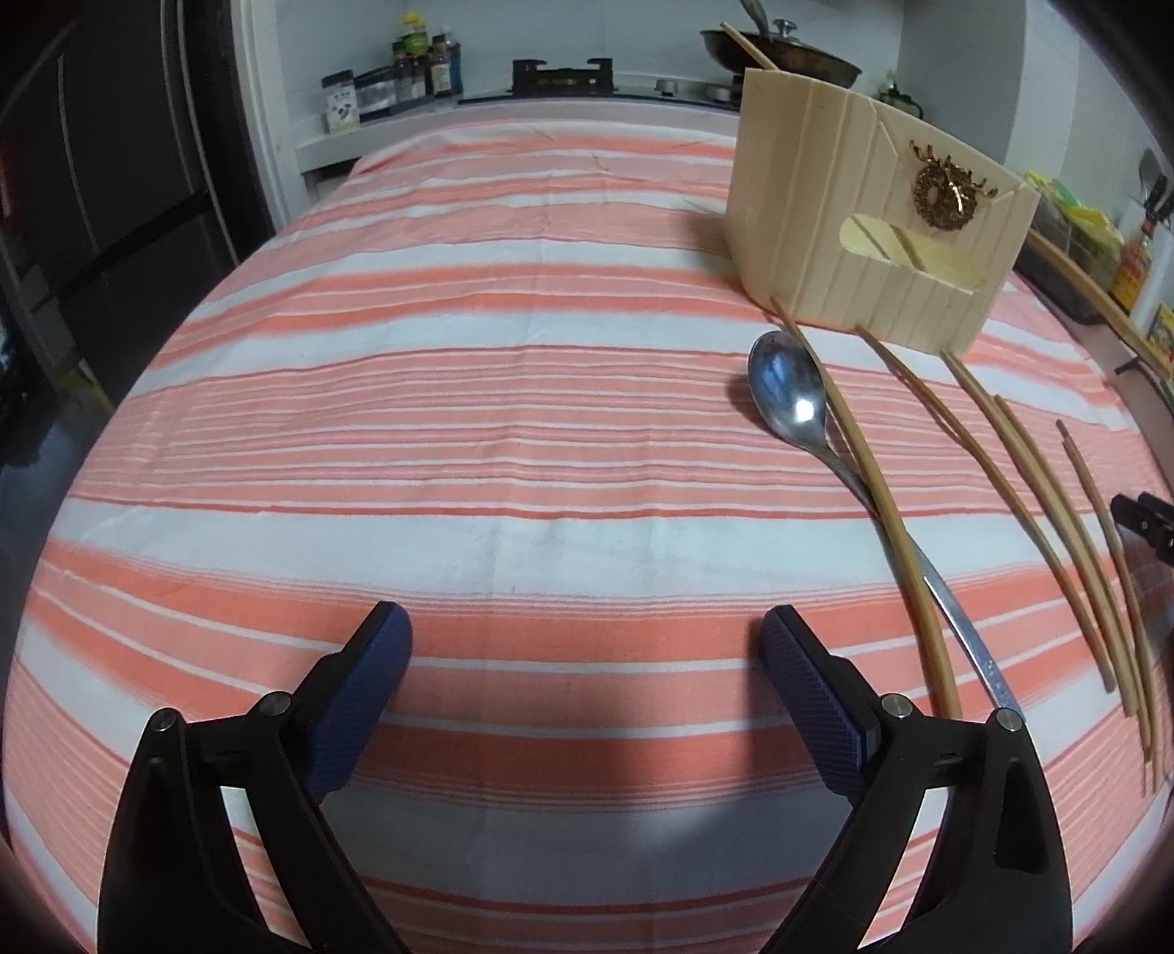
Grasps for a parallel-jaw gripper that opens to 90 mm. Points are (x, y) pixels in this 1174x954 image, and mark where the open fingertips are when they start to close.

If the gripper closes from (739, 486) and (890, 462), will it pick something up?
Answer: No

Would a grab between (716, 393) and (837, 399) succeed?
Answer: Yes

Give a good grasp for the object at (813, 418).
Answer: [[718, 391], [837, 401]]

